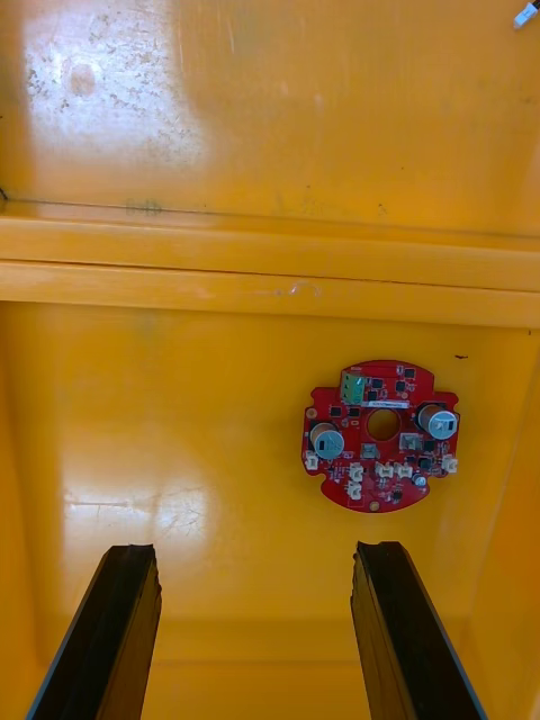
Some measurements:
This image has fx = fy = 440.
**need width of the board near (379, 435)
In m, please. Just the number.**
0.090

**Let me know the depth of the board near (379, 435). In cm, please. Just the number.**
25.8

